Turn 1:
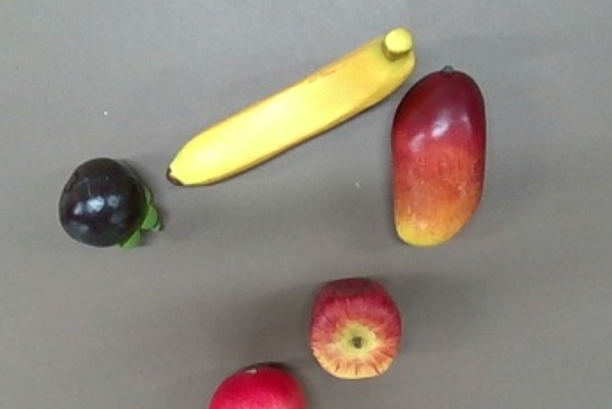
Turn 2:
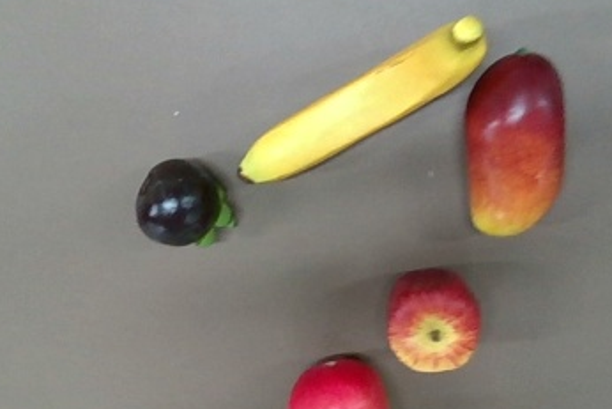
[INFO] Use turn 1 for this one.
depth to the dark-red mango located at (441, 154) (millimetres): 442
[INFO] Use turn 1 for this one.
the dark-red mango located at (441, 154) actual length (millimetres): 115
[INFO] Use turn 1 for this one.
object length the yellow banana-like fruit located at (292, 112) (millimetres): 186
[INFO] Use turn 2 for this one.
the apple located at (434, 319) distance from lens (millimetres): 459
